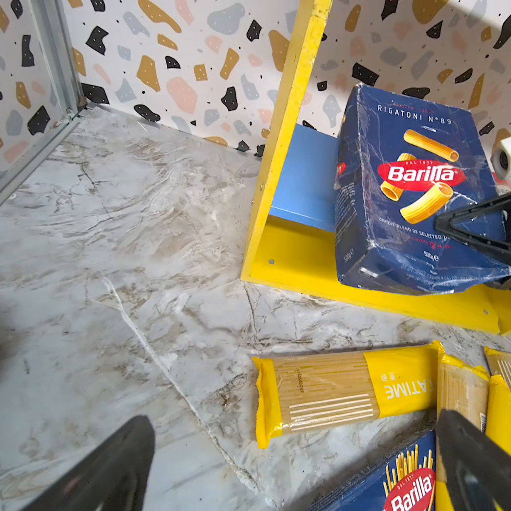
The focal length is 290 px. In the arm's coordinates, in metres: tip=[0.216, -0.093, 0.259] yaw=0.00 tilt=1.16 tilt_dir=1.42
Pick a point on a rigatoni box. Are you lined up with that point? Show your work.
Rigatoni box: pixel (403, 185)
Going straight down, the gripper lands at: (209, 490)
Error right in the picture ≈ 0.125 m
Error up in the picture ≈ 0.218 m
Picture right, in the arm's axes = (cos(yaw), sin(yaw)) = (cos(0.00), sin(0.00)) = (1.000, 0.000)
Picture up, in the arm's axes = (-sin(yaw), cos(yaw)) = (0.000, 1.000)
Move = error right * picture right + error up * picture up = 0.125 * (1.000, 0.000) + 0.218 * (0.000, 1.000) = (0.125, 0.218) m
Target = tip + move = (0.216, -0.093) + (0.125, 0.218) = (0.341, 0.125) m
Distance to move = sqrt(0.125^2 + 0.218^2) = 0.251 m
Lined up (within 0.02 m)? 0.251 >= 0.02, so no
